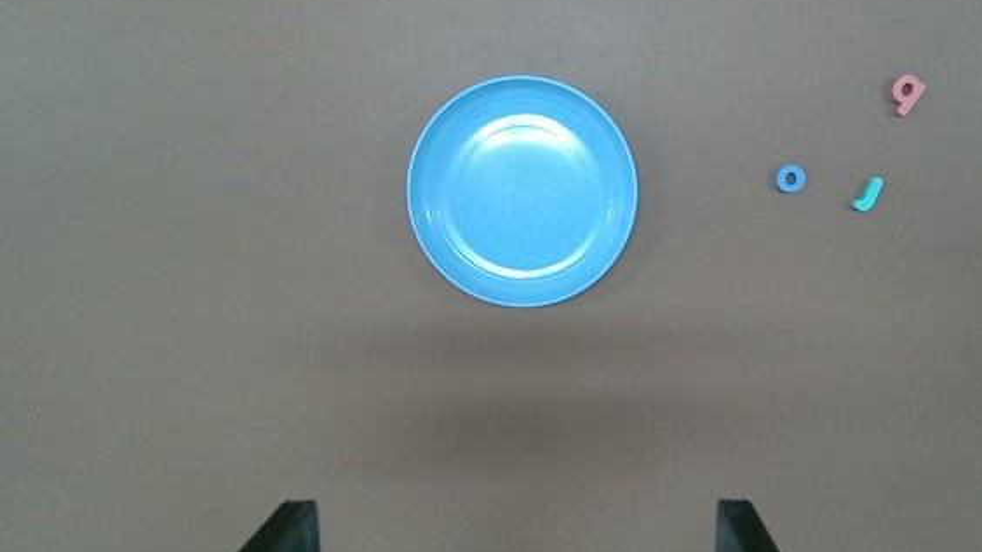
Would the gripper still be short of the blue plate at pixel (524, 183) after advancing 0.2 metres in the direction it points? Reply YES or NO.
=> YES.
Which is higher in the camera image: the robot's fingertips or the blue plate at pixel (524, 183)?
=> The blue plate at pixel (524, 183).
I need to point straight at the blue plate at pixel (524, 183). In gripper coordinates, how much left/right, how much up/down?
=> Left by 0.024 metres / up by 0.091 metres.
